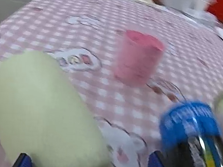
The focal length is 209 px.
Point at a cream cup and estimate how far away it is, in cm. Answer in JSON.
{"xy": [43, 120], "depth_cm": 13.1}
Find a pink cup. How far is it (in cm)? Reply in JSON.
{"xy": [138, 60], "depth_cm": 25.9}
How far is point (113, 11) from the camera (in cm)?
51.0
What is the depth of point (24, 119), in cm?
13.3
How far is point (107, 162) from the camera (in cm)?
13.4
